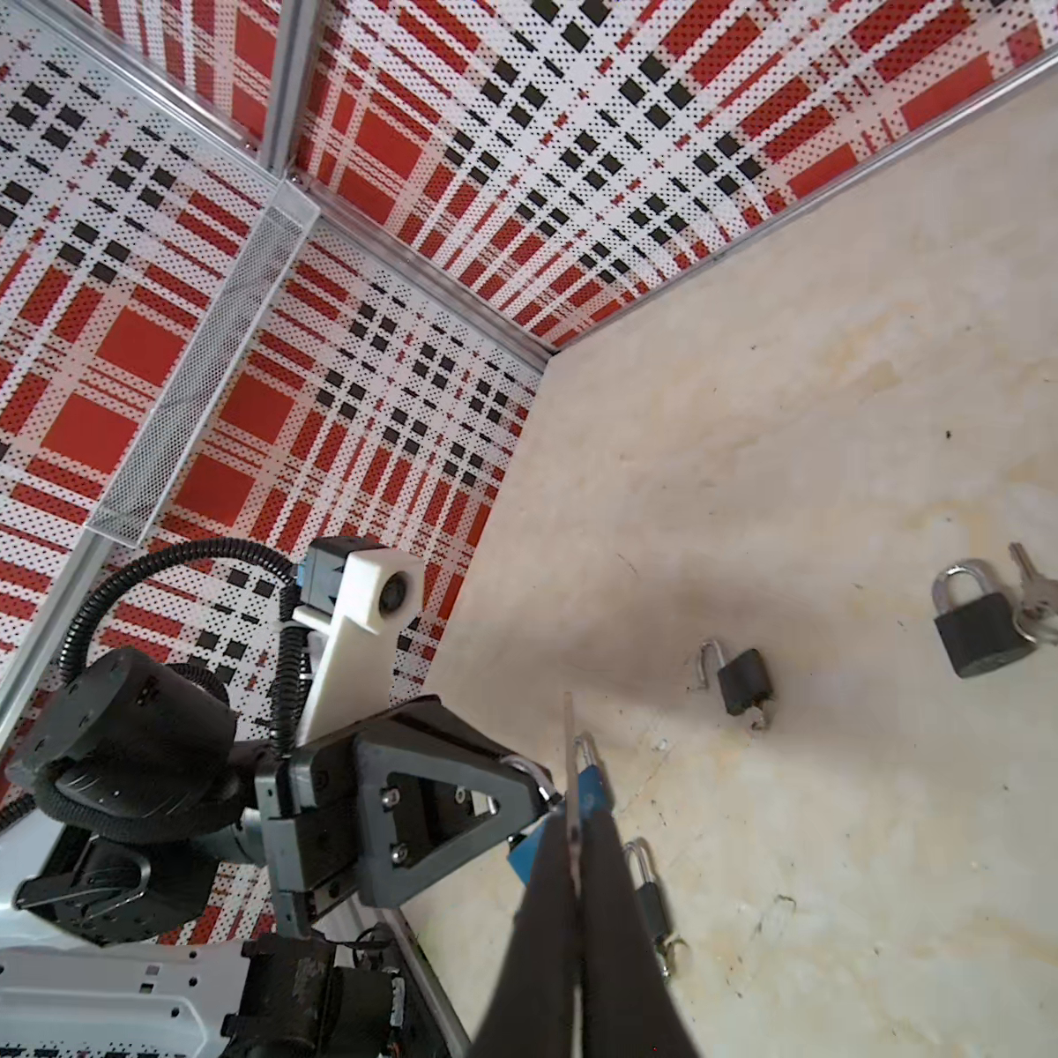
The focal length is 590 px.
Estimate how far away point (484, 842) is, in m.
0.234
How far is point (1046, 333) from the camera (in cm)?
31.9
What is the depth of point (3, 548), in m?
0.663
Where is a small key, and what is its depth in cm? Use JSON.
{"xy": [1043, 592], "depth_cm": 26.8}
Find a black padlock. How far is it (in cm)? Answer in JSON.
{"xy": [984, 641], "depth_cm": 27.1}
